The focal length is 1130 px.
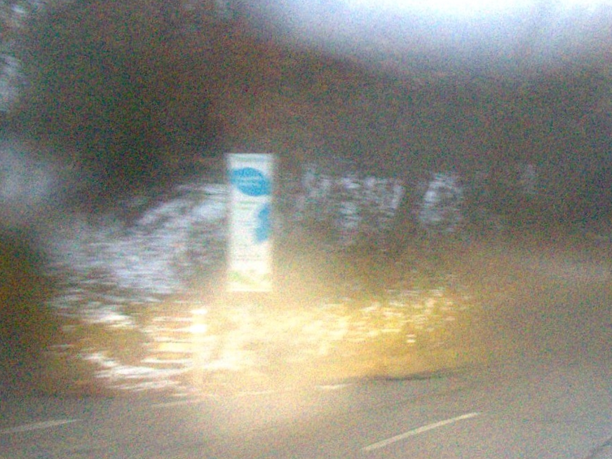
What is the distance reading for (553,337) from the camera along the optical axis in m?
24.3

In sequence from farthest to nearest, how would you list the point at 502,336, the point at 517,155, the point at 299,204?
the point at 517,155, the point at 502,336, the point at 299,204

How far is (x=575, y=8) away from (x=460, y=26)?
12.4ft

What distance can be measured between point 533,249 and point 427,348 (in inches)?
384

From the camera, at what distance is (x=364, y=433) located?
10.5 m

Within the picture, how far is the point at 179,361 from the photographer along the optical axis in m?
15.9

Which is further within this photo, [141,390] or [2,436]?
[141,390]

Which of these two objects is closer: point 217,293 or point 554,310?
point 217,293

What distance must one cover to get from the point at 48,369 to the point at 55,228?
7.97m

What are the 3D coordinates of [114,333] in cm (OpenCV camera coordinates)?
(-266, 138, 1597)

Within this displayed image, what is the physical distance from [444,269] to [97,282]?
7.75 meters

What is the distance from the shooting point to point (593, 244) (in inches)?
1369

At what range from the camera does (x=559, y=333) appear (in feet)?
81.5

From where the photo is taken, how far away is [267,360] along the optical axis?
1555cm

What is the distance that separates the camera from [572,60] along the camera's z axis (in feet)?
74.4

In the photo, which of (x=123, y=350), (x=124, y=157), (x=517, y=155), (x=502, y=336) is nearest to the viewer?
(x=123, y=350)

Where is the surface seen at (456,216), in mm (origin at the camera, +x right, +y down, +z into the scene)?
(3318, -264, 24800)

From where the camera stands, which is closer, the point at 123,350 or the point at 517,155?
the point at 123,350

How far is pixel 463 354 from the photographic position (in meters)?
20.2

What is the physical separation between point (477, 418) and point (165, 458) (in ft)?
12.1

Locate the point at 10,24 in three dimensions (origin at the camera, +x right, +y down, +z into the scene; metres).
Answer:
(-4.80, -3.19, 18.96)

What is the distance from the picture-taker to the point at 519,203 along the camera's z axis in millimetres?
27873

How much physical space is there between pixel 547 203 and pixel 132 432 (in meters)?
19.8
